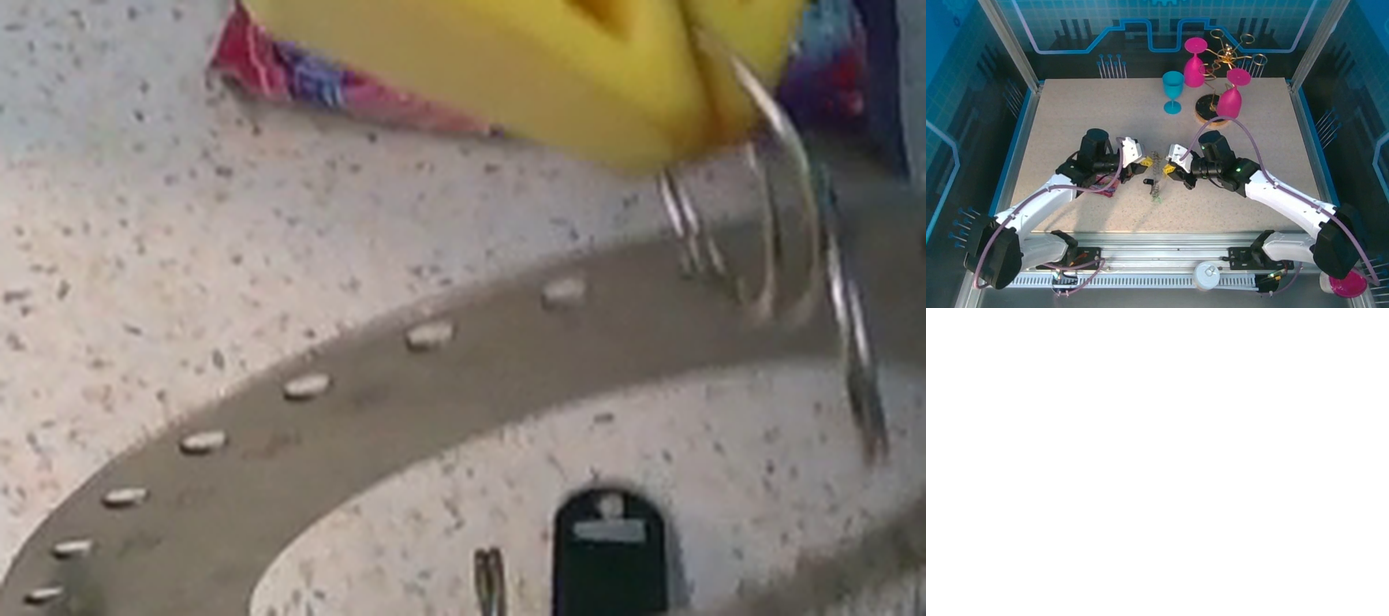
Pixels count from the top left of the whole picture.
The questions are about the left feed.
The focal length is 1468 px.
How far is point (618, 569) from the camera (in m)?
0.284
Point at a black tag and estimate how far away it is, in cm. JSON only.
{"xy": [613, 558], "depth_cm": 28.5}
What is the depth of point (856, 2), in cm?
34.9
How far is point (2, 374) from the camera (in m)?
0.305
